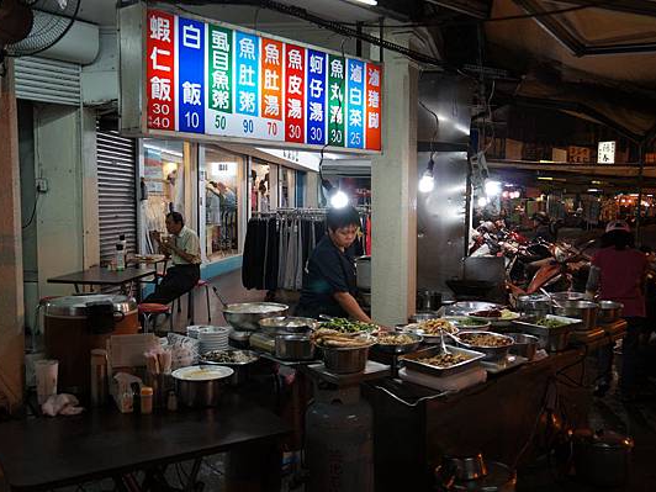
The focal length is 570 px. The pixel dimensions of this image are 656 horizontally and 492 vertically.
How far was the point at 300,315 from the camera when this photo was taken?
17.4ft

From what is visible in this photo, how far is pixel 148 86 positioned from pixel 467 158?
615cm

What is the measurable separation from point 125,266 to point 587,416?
22.3 ft

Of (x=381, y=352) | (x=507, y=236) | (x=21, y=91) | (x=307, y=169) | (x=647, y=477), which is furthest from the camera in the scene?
(x=307, y=169)

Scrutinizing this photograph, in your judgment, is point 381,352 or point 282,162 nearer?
point 381,352

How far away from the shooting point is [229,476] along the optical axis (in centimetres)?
391

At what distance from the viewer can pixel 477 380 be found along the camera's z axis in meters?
4.04

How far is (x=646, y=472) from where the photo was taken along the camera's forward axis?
208 inches

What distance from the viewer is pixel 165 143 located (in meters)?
12.6

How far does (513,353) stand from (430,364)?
1073 millimetres

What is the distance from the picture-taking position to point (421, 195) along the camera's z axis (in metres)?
8.50

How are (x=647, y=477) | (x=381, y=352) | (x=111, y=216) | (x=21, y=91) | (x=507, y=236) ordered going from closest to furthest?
(x=381, y=352) → (x=647, y=477) → (x=21, y=91) → (x=111, y=216) → (x=507, y=236)

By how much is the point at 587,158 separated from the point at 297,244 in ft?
62.4

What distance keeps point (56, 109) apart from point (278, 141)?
17.9 feet

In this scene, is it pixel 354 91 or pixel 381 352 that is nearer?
pixel 381 352

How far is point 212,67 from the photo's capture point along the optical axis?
4604 millimetres

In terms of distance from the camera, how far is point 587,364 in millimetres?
6297

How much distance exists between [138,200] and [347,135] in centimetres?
644

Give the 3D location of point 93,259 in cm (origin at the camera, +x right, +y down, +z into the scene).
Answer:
(-381, 22, 921)

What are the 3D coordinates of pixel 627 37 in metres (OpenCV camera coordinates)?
(3.84, -2.68, 7.23)

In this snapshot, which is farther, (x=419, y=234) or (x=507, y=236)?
(x=507, y=236)

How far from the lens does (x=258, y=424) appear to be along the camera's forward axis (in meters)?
3.17

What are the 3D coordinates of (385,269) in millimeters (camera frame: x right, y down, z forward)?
(720, 294, 7086)
